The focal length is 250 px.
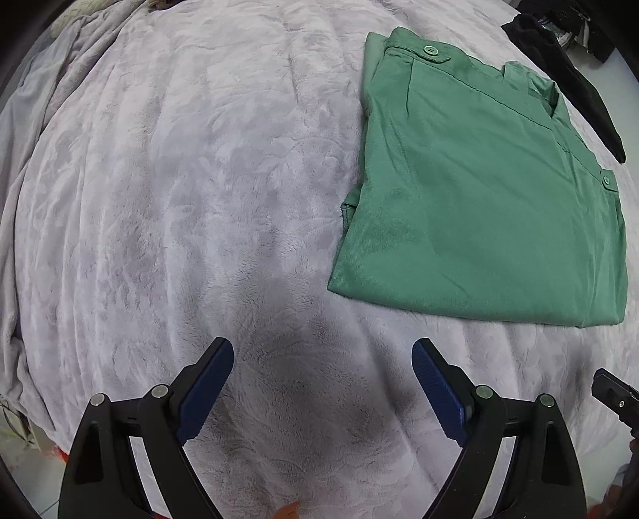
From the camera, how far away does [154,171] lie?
9.79 inches

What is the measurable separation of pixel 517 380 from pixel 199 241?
45.9 centimetres

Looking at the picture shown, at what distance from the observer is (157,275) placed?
236 mm

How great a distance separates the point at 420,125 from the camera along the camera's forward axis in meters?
0.249

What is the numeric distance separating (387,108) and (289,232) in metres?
0.194

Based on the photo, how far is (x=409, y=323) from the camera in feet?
0.829

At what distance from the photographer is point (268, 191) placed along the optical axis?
0.851 feet

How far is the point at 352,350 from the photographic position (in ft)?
0.804

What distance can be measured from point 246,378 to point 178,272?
0.442 ft

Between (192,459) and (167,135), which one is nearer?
(192,459)

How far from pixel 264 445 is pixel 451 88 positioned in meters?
0.532

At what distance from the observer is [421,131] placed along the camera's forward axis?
24.8 centimetres

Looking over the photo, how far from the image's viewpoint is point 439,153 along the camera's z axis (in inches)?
9.76

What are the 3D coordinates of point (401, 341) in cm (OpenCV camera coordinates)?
(8.5, 7.4, 24.9)

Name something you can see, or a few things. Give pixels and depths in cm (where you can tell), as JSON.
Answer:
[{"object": "black cloth", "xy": [575, 76]}, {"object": "grey blanket", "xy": [179, 199], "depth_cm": 24.8}]

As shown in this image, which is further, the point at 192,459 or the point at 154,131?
the point at 154,131

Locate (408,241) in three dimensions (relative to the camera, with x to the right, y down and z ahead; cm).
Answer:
(8.9, -3.2, 24.3)
